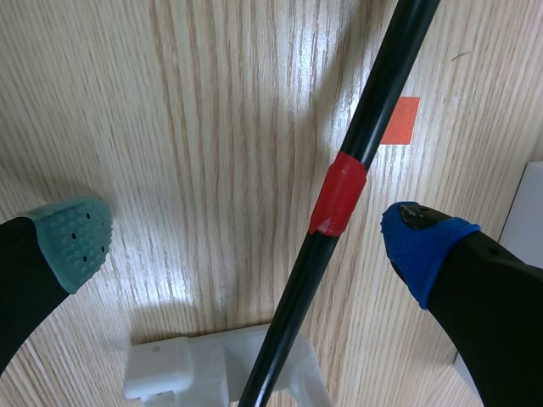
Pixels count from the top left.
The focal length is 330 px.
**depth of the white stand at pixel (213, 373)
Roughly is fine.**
143 mm from the camera.

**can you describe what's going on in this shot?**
a camera looks down at a light wood-grain surface, with two dark gripper fingers reaching in from the left and right, one with a teal tip and the other with a blue one. a black rod with a red wrap slants between them. there's also a white plastic piece at the bottom, a small orange-red square on the surface and something pale at the right edge.

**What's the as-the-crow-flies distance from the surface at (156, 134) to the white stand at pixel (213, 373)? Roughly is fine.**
Around 104 mm.

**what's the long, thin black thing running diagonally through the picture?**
it looks like a black rod or tube.

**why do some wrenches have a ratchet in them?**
it lets you keep turning a fastener by swinging the handle back and forth without taking the wrench off each time.

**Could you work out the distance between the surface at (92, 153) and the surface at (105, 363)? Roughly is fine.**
Just about 102 mm.

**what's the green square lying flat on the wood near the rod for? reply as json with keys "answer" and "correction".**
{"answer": "its purpose isn't clear from the photo", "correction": "the square is orange-red, not green"}

